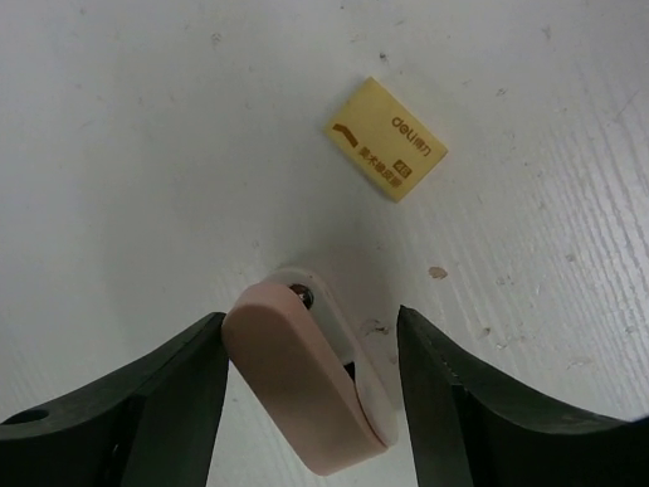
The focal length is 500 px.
which is nearer, the spot at pixel <184, 222> or the spot at pixel <632, 298>
[A] the spot at pixel <632, 298>
[B] the spot at pixel <184, 222>
=> [A] the spot at pixel <632, 298>
What's farther from the viewpoint: the spot at pixel <508, 149> or the spot at pixel <121, 170>?
[A] the spot at pixel <508, 149>
[B] the spot at pixel <121, 170>
=> [B] the spot at pixel <121, 170>
What's the additional depth of the spot at pixel <113, 249> compared with the spot at pixel <538, 268>?
[A] 3.2 cm
[B] 2.1 cm
=> [A] 3.2 cm
distance the spot at pixel <508, 149> and the spot at pixel <184, 222>
[A] 11.1 cm
[B] 24.2 cm
=> [A] 11.1 cm
From the camera, how far is the spot at pixel <221, 302>?
[A] 9.9 cm
[B] 17.7 cm
=> [B] 17.7 cm
